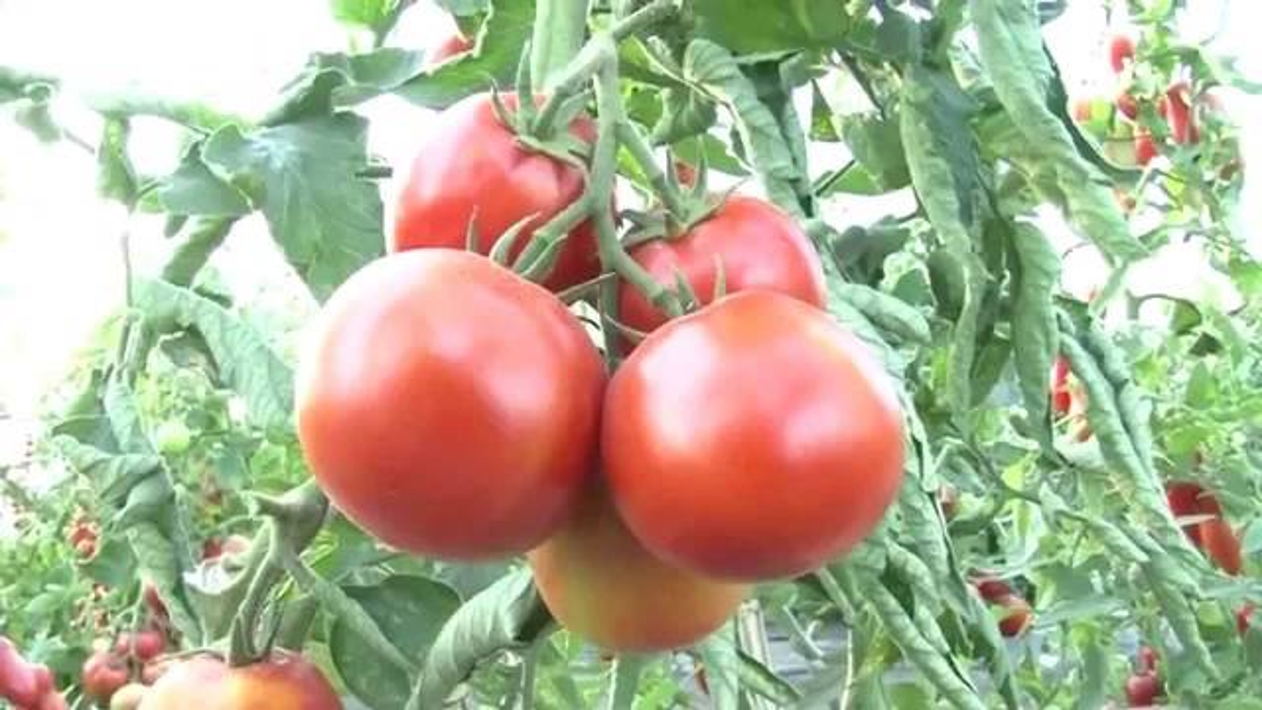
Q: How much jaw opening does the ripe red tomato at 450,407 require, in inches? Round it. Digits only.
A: 3
